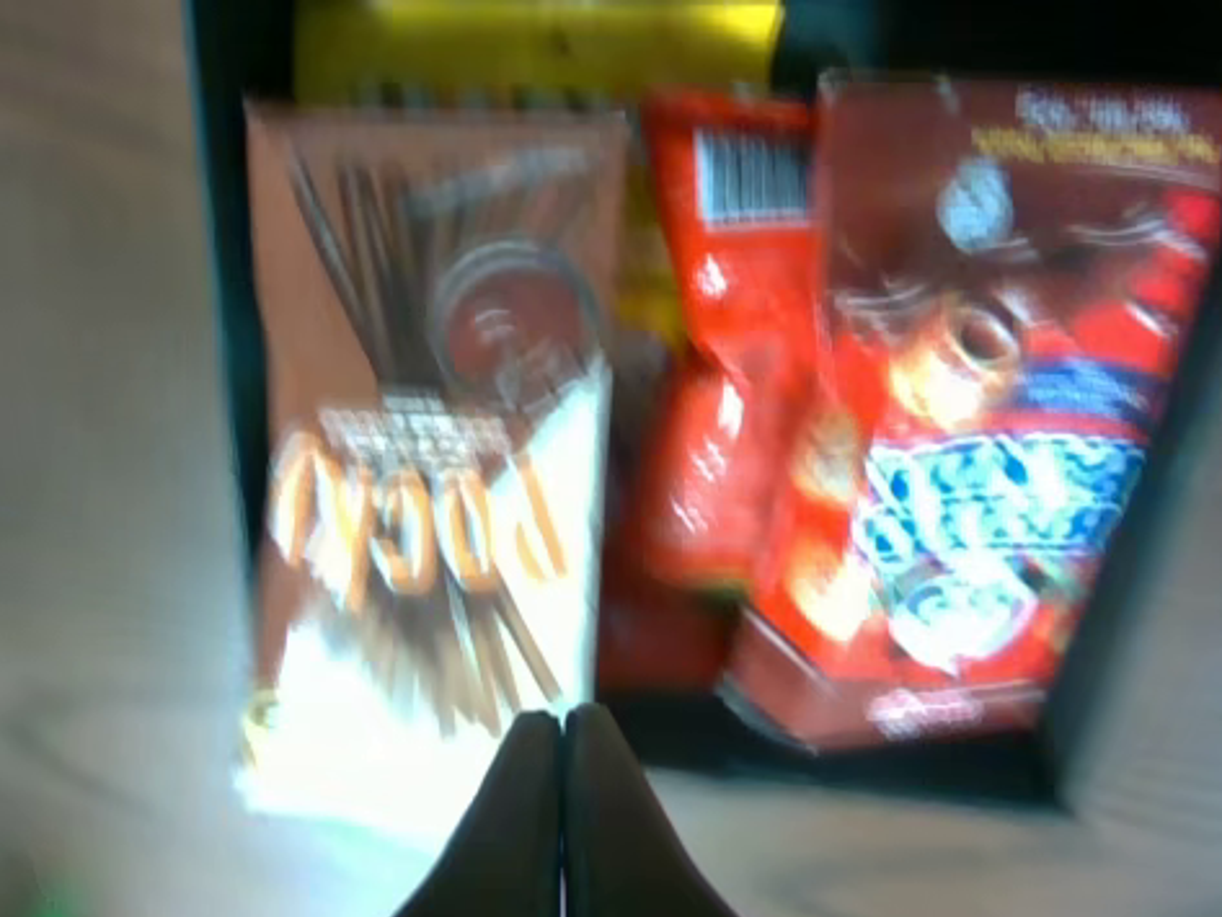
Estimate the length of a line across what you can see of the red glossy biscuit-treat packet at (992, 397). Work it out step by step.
True size ~ 13.0 cm
Opposite edges: (939, 733), (1042, 85)
Size in pixels = sqrt((1042 - 939)**2 + (733 - 85)**2) = 656 px
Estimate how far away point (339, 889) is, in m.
0.344
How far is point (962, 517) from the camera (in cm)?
16.2
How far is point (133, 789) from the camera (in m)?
0.337
